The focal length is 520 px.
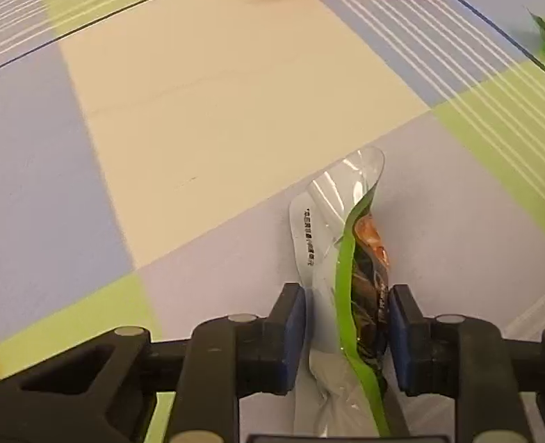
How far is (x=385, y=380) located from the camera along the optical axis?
134 millimetres

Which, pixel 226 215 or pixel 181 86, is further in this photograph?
pixel 181 86

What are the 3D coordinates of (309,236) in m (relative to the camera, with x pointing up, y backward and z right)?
(-0.005, -0.161, 0.011)

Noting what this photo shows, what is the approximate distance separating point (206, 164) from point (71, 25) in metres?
0.153

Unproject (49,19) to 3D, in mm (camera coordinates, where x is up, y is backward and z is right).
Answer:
(126, -298, -150)

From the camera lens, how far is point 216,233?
0.203m

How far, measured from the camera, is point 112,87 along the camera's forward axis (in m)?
0.256

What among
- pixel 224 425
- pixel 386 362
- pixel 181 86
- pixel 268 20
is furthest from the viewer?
pixel 268 20

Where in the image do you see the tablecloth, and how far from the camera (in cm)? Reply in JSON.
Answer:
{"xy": [238, 92], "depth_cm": 24.4}

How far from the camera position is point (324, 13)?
0.890 ft

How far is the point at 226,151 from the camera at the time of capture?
22.5cm

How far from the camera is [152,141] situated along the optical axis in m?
0.233

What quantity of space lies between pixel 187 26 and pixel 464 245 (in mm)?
191

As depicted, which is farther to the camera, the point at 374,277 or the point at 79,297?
the point at 79,297

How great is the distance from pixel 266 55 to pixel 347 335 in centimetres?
16.8

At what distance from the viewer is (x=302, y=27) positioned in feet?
0.876

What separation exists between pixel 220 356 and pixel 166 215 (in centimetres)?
12.7

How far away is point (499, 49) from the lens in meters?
0.244
